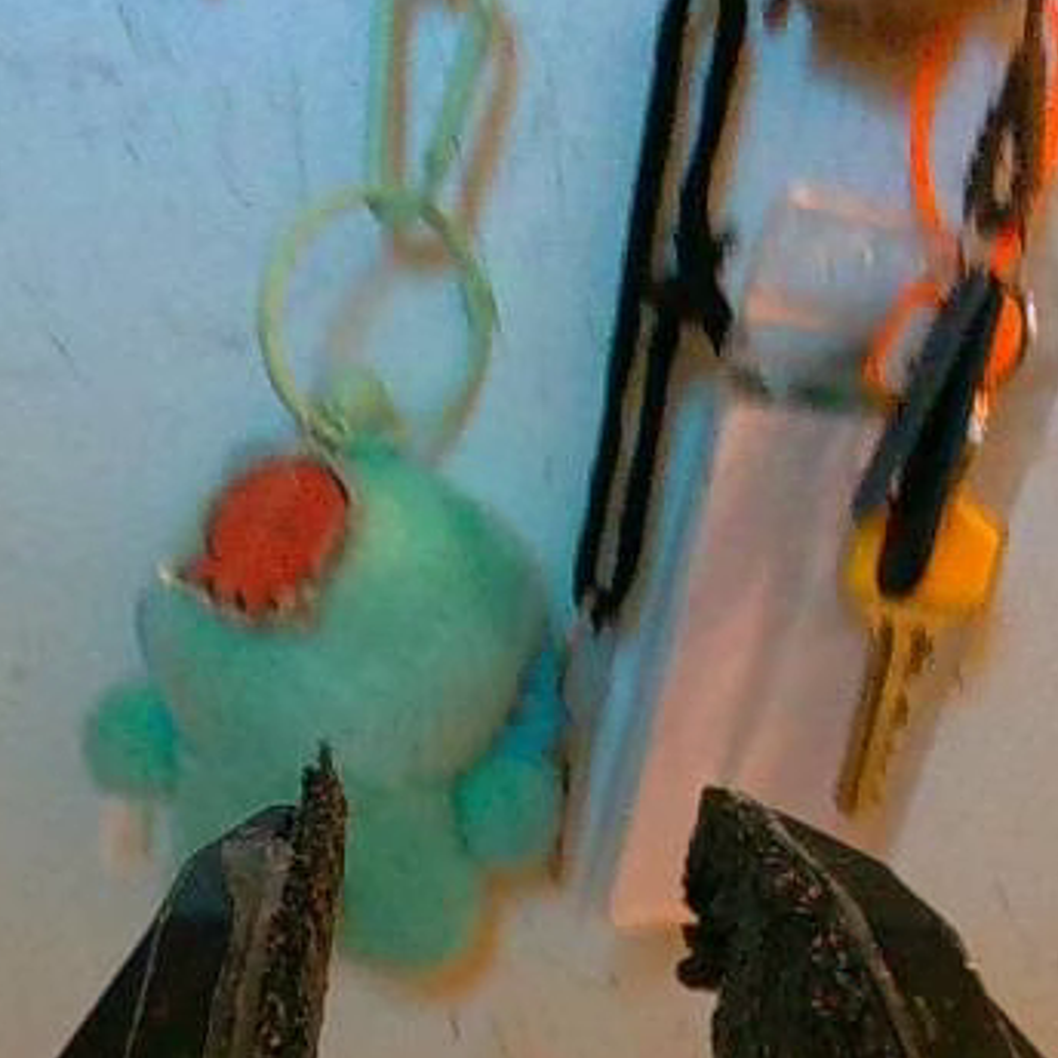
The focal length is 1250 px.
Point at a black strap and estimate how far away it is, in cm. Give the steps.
Location: (672, 299)
Edges: (624, 289), (727, 305)
Size in pixels = sqrt((727 - 624)**2 + (305 - 289)**2) = 104 px
Physical size ~ 1.6 cm
Depth = focal length * physical size / size in pixels = 1250 * 1.6 / 104 = 19.2 cm
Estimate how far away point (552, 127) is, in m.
0.194
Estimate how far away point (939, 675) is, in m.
0.205
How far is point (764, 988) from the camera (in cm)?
9.6
